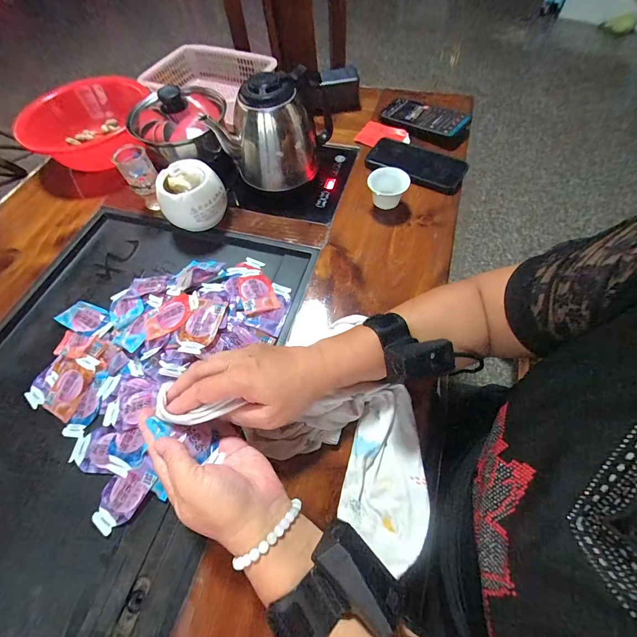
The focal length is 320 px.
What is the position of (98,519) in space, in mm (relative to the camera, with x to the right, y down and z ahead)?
(-232, 212, 337)

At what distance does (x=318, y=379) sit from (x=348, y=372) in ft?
0.101

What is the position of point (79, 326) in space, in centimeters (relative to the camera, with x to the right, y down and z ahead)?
(-33.1, 1.1, 44.2)

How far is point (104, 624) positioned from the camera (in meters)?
0.297

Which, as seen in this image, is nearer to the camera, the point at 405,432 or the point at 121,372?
the point at 405,432

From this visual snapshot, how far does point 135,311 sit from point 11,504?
24.5cm

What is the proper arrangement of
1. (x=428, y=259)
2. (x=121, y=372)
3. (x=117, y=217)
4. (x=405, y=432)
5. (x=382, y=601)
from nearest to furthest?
(x=382, y=601) < (x=405, y=432) < (x=121, y=372) < (x=428, y=259) < (x=117, y=217)

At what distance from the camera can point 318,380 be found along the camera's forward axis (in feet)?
0.964

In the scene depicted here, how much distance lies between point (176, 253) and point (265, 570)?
1.444ft

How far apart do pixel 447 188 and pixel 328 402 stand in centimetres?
41.7

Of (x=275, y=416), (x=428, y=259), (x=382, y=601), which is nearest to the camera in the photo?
(x=382, y=601)

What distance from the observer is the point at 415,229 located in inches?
19.58

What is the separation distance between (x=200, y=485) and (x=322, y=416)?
132mm

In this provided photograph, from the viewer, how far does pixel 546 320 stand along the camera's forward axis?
28.4cm

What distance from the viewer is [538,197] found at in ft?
5.613

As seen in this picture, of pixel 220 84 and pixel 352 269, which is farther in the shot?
pixel 220 84

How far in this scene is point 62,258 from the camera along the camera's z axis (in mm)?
509

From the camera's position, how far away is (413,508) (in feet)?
1.014

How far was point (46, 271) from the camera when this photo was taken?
499 mm

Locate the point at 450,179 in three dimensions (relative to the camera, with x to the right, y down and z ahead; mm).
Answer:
(224, -236, 542)

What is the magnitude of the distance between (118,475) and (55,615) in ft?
0.400

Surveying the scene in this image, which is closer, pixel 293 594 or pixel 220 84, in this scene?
pixel 293 594

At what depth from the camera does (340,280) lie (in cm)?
44.7
